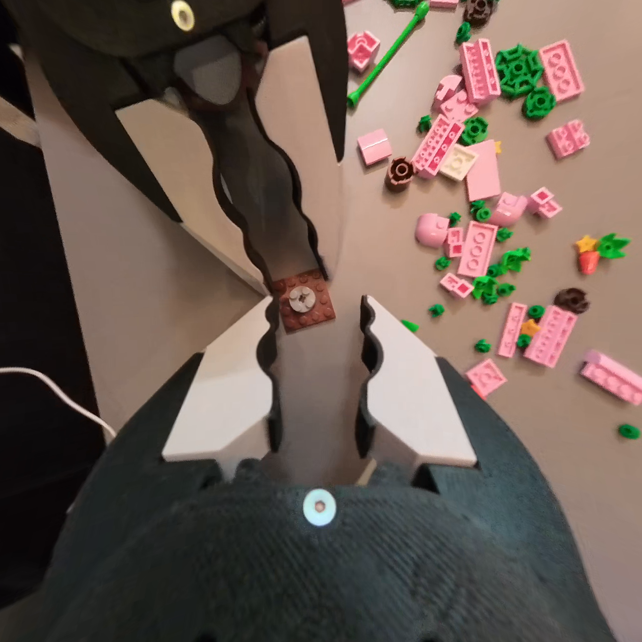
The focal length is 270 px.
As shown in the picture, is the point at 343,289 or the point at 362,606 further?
the point at 343,289

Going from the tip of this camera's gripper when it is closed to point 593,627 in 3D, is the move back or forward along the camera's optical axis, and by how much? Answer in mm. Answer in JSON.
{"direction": "back", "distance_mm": 112}

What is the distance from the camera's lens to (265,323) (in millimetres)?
108

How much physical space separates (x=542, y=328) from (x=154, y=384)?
0.24 m

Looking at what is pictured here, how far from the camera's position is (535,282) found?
6.31 inches

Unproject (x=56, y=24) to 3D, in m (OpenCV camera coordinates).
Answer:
(-0.076, -0.085, 0.078)

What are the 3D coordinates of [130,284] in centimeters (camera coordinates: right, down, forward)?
(-12.6, -2.4, 17.8)

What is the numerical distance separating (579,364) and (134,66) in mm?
250

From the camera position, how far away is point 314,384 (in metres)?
0.17

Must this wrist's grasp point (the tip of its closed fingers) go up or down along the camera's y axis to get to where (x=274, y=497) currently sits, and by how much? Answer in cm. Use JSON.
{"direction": "down", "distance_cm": 4.8}

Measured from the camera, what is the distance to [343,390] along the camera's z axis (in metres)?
0.17

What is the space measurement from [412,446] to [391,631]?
32 millimetres

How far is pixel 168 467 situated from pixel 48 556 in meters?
0.24

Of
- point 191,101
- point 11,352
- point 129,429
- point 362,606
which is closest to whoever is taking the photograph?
point 362,606

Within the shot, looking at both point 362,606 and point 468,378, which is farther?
point 468,378

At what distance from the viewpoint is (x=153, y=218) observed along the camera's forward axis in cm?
17.7

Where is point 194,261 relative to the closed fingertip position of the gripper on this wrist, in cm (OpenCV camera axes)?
(-8.2, -2.4, 2.3)

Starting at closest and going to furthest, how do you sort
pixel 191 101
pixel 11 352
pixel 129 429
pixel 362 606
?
pixel 362 606
pixel 129 429
pixel 191 101
pixel 11 352

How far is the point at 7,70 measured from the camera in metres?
0.29

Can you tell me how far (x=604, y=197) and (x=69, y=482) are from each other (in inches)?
14.74

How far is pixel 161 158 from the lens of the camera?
103mm

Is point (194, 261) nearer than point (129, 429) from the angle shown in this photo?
No

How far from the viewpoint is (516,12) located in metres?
0.16

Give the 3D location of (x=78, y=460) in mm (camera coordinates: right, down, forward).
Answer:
(-159, 92, 177)

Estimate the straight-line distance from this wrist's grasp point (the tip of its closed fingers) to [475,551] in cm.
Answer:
12.3

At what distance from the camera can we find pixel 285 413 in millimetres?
172

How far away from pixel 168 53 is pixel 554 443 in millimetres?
256
